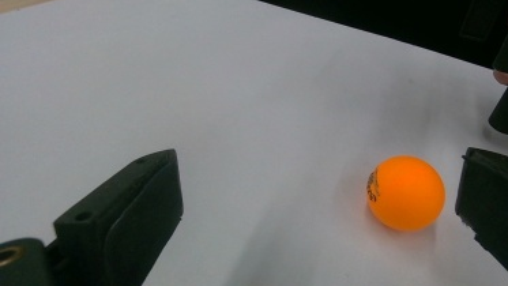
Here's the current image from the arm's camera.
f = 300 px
Give me the width of the ball located at x=407, y=191, please.
=> approx. 0.038 metres
Depth of the ball located at x=407, y=191 from the viewer?
=> approx. 0.145 metres
